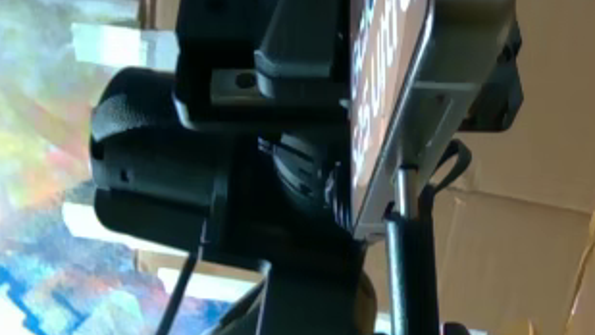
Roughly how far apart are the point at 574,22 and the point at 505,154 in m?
0.18

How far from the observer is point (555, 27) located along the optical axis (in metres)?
0.67

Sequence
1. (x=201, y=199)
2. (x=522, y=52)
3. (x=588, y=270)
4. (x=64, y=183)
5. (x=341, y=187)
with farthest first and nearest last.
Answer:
(x=64, y=183), (x=588, y=270), (x=522, y=52), (x=201, y=199), (x=341, y=187)

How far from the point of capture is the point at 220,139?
0.826 ft

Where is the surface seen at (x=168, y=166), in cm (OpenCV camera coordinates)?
(-4.9, -0.1, 25.7)

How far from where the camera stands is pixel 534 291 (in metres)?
0.80

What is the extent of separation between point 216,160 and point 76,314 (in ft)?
2.75

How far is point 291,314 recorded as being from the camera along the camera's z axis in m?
0.25

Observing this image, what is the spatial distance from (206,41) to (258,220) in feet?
0.31

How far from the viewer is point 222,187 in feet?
0.83

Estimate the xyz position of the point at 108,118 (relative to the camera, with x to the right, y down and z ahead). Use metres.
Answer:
(-0.073, -0.020, 0.262)

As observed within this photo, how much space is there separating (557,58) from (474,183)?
0.19 meters

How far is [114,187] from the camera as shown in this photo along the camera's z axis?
0.874ft

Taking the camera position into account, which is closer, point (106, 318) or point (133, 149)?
point (133, 149)

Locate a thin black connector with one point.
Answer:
(401, 258)

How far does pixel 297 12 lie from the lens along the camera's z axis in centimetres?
15.2

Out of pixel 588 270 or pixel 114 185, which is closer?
pixel 114 185

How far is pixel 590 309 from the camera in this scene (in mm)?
723
